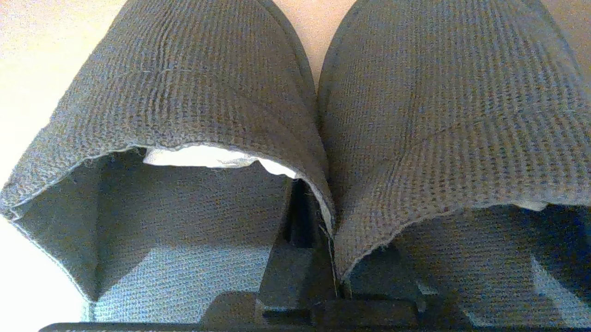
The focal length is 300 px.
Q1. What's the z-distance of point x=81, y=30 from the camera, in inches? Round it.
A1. 6

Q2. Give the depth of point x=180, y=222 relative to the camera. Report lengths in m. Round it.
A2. 0.13

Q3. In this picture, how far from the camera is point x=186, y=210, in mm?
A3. 130

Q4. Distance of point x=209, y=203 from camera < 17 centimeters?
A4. Yes.

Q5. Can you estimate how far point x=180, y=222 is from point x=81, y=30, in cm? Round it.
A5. 13

